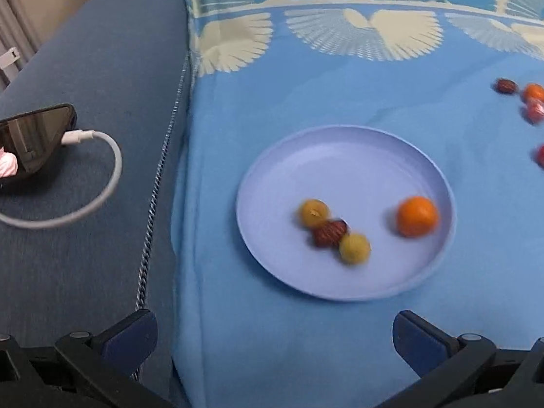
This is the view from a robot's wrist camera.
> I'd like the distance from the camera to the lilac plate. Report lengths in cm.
36.2
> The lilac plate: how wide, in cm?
19.9
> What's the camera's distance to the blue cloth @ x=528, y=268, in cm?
28.1
